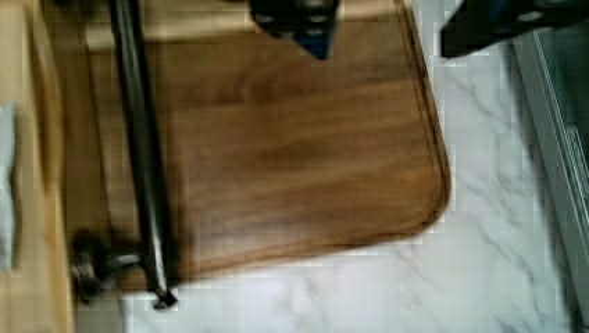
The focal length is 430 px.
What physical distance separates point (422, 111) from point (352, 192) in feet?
0.343

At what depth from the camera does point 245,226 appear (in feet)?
1.219

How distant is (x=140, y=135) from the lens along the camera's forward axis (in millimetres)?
307

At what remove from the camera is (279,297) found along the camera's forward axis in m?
0.375

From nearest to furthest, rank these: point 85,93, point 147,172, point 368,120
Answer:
point 147,172
point 85,93
point 368,120

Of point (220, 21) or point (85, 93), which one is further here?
point (220, 21)

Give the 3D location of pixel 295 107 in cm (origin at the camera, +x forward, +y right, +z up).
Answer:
(39.5, -0.6, 5.0)

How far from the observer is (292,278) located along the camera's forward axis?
14.86 inches

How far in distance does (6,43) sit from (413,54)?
36.1 cm

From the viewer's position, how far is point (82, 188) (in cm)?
31.1

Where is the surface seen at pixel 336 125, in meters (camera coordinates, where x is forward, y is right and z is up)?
(0.396, 0.033, 0.034)

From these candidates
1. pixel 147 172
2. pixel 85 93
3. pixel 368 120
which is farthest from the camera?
pixel 368 120

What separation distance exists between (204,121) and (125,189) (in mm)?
89

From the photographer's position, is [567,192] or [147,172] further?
[567,192]

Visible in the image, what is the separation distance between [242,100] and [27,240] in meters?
0.206

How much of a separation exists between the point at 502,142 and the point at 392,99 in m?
0.115

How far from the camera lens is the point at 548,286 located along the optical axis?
0.397 meters

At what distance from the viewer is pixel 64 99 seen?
0.999ft

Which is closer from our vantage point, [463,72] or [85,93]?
[85,93]

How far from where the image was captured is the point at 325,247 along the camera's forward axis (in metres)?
0.377

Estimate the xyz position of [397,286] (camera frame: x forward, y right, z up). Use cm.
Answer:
(38.5, 8.7, -11.2)

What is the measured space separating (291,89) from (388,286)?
7.86 inches

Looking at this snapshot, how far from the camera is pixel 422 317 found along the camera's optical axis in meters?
0.383
